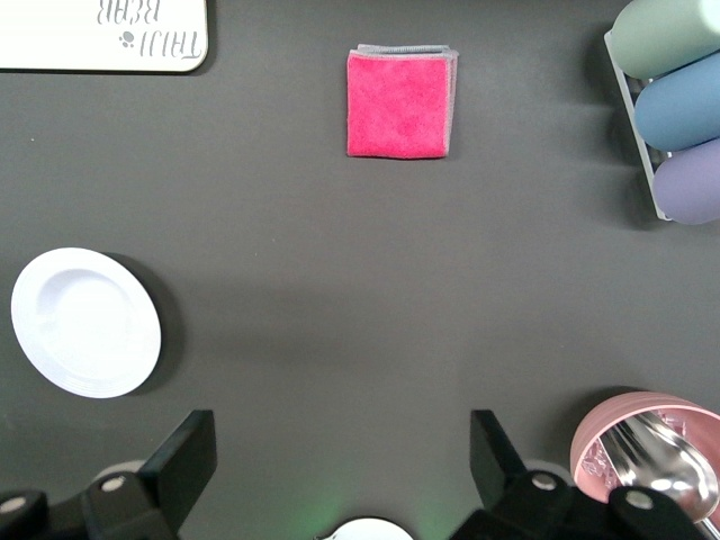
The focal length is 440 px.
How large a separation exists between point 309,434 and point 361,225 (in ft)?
1.020

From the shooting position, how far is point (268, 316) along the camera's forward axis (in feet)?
1.945

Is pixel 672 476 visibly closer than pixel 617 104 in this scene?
No

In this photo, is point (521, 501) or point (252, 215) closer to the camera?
point (521, 501)

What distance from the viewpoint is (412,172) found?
529mm

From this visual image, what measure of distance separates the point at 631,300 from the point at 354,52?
44.6 centimetres

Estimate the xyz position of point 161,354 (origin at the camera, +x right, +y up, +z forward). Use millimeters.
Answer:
(-292, -121, 627)

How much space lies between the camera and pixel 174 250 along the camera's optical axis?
0.589m

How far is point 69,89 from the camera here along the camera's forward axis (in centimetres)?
55.6

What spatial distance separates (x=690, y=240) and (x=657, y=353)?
14.5 cm

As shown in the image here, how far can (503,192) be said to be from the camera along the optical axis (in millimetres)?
522

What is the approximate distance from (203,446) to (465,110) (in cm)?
47.1

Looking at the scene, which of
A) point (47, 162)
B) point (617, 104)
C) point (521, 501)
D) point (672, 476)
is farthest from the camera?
point (47, 162)

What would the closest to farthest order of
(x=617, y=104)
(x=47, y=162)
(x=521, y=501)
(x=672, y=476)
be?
1. (x=521, y=501)
2. (x=617, y=104)
3. (x=672, y=476)
4. (x=47, y=162)

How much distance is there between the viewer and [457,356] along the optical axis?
574 millimetres

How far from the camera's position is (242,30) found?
51.5 centimetres

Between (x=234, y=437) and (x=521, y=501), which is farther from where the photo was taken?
(x=234, y=437)

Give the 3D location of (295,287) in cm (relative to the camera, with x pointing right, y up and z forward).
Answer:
(-9.1, -2.1, 57.9)

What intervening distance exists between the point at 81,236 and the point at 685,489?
84.1 cm

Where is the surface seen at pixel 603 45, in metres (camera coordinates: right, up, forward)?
(0.265, 0.250, 0.476)

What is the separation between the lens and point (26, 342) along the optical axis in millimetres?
623

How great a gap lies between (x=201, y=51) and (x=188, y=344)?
387mm

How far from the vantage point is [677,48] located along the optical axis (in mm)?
373
